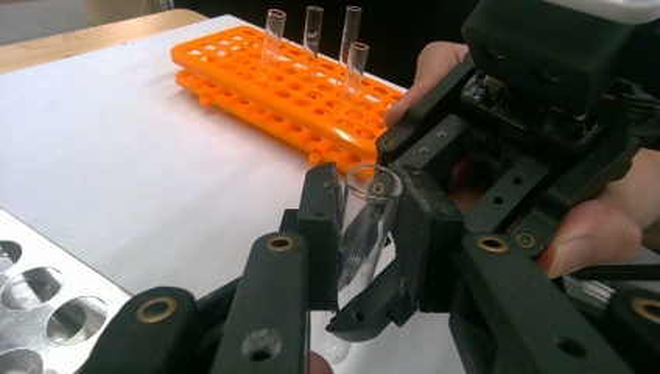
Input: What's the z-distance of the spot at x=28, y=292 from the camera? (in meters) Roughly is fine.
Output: About 0.13 m.
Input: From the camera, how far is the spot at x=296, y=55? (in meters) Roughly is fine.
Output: Roughly 0.40 m.
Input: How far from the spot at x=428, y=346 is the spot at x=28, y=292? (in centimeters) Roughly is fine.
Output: Around 21 cm.
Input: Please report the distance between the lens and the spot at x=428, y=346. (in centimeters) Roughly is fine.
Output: The spot at x=428, y=346 sits about 22 cm away.
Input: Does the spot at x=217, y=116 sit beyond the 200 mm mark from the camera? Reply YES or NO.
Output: YES
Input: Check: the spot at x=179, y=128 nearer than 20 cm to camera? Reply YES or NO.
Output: NO
